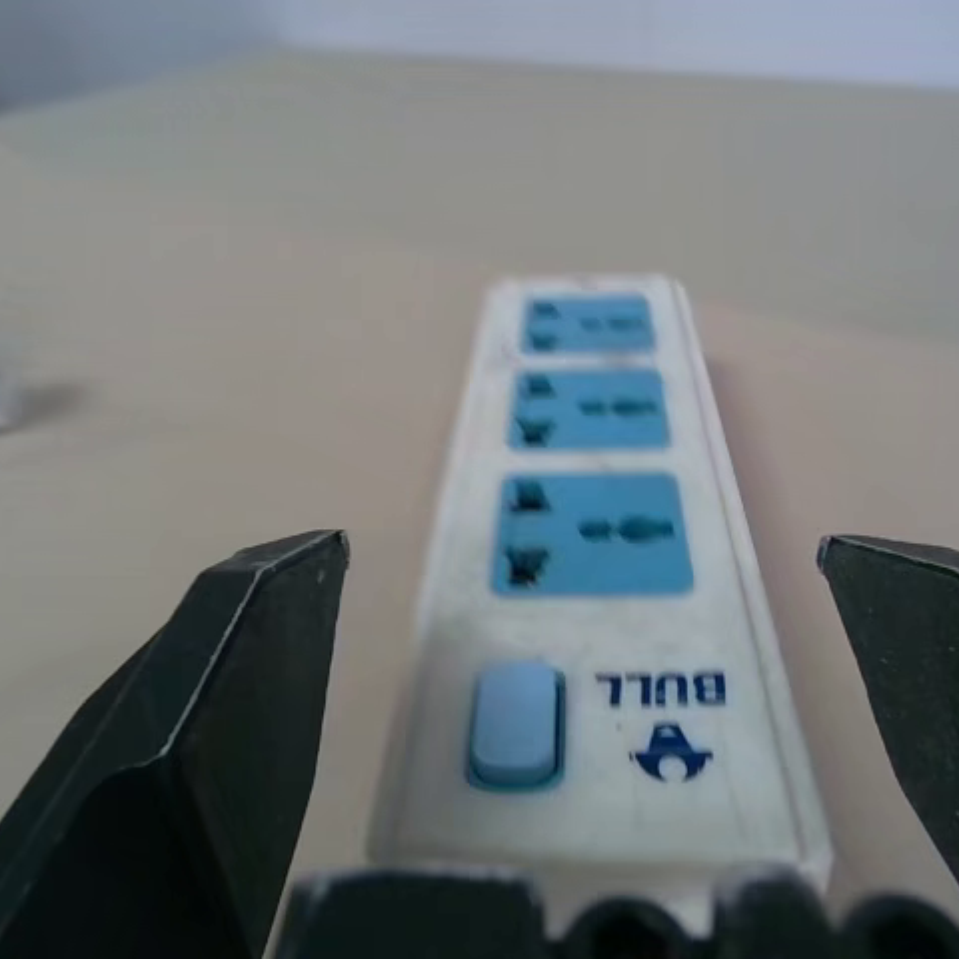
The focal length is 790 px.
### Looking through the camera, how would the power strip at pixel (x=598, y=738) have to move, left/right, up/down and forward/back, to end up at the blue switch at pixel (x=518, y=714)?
left by 1.1 centimeters, up by 0.3 centimeters, forward by 0.2 centimeters

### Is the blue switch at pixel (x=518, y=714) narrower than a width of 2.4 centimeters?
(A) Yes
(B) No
A

